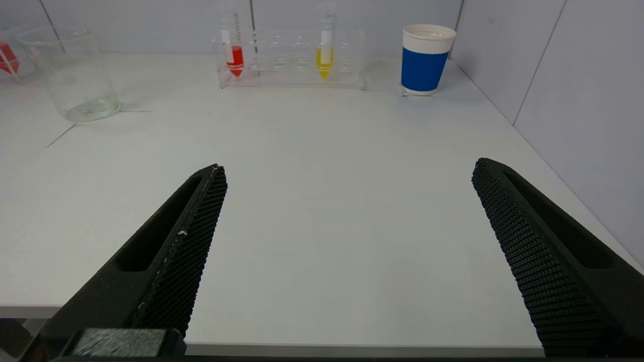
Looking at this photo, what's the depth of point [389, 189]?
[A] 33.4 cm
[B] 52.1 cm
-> [A] 33.4 cm
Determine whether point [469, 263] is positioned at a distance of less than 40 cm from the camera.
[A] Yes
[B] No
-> [A] Yes
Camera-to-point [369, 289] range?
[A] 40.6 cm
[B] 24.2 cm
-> [B] 24.2 cm
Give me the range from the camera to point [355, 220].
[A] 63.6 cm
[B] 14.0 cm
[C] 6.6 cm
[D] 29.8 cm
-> [D] 29.8 cm
